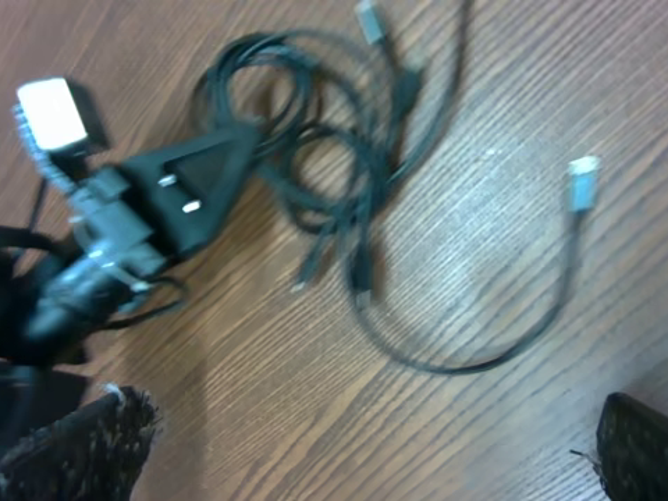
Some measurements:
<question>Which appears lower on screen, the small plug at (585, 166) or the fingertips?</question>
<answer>The fingertips</answer>
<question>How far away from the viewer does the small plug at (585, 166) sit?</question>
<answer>26.6 centimetres</answer>
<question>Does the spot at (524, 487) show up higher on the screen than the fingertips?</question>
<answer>No</answer>
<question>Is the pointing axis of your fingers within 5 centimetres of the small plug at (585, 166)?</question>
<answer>No</answer>
